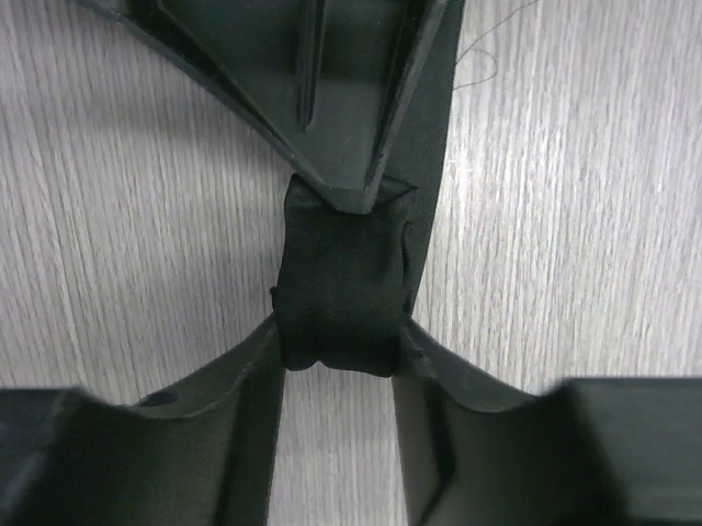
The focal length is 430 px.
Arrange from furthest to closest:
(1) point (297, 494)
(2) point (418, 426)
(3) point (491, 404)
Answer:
(1) point (297, 494) → (2) point (418, 426) → (3) point (491, 404)

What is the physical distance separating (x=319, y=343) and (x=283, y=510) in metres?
0.096

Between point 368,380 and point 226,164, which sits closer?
point 226,164

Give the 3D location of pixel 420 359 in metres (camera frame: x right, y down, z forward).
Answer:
(0.016, 0.022, 0.098)

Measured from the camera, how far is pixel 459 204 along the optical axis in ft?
0.501

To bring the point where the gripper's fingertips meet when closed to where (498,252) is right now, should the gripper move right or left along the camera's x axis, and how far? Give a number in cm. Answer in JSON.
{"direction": "right", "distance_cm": 5.7}

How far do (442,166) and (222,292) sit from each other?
0.090 metres

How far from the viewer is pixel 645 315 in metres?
0.165

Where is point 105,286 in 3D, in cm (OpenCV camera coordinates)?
(-8.9, 0.8, 15.5)

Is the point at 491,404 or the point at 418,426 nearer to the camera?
the point at 491,404

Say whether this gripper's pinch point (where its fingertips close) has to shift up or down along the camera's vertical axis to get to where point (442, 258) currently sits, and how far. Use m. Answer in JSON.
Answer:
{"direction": "up", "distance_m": 0.021}

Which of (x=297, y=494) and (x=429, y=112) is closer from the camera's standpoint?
(x=429, y=112)

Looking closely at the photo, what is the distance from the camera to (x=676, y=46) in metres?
0.143

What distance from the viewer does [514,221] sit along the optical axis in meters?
0.155

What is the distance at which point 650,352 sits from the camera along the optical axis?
16.9 cm

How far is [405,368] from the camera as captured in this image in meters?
0.110

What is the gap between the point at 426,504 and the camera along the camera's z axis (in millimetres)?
87

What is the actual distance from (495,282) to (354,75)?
0.095m

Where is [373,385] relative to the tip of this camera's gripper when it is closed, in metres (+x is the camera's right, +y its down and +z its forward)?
(0.012, 0.029, 0.019)

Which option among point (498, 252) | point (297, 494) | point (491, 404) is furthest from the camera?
point (297, 494)

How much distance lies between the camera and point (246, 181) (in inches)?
5.82

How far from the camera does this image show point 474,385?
8.3 cm

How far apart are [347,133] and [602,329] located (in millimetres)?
127

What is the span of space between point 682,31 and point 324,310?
5.89 inches

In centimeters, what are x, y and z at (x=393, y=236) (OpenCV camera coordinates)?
(1.2, -0.9, 12.9)

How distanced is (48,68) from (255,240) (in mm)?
86

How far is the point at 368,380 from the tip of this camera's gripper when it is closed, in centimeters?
3.4
